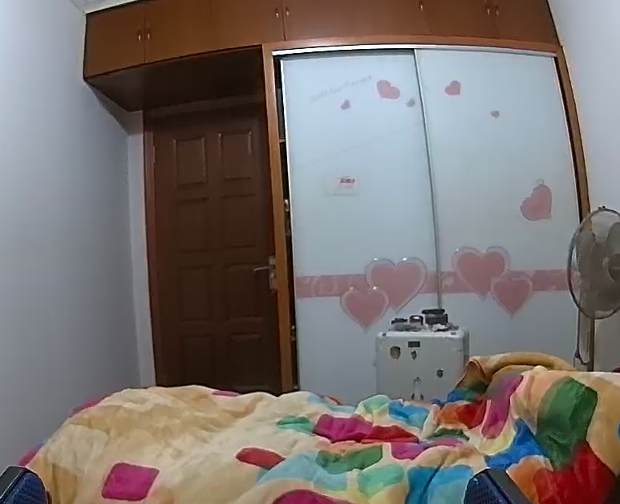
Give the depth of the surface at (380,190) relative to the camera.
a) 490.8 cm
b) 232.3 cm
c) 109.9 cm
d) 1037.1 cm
b
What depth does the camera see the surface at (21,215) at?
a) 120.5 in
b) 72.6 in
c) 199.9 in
b
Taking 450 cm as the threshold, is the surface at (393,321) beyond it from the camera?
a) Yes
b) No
b
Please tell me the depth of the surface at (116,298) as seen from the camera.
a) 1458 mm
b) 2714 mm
b
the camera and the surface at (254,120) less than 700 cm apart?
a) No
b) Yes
b
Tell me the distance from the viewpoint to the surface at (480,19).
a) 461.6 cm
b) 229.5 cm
b
